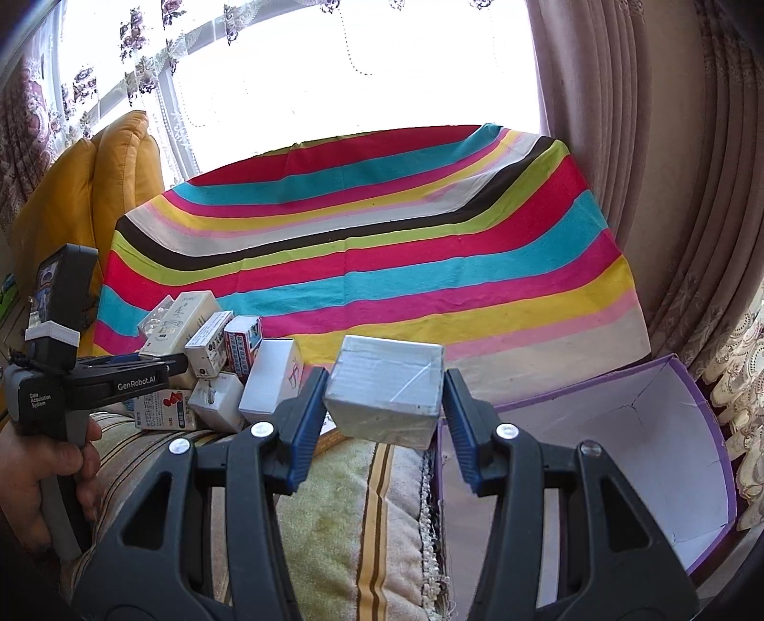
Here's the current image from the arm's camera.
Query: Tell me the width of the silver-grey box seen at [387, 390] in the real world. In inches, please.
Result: 1.7 in
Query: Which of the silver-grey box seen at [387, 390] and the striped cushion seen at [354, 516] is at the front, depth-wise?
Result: the silver-grey box
